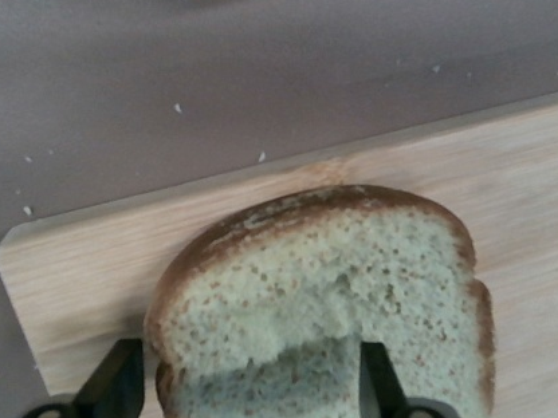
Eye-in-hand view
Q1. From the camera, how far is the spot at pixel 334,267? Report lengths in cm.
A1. 15.2

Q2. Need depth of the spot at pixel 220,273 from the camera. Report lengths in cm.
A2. 14.5

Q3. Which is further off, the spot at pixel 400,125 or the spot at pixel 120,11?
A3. spot at pixel 400,125

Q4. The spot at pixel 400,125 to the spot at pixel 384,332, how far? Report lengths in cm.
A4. 6.9

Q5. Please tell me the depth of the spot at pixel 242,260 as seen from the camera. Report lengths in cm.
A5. 14.6

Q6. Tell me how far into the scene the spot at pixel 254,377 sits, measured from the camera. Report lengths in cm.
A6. 15.6

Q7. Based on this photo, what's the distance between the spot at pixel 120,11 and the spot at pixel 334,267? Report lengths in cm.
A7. 9.6

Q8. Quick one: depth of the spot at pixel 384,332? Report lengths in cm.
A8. 16.2

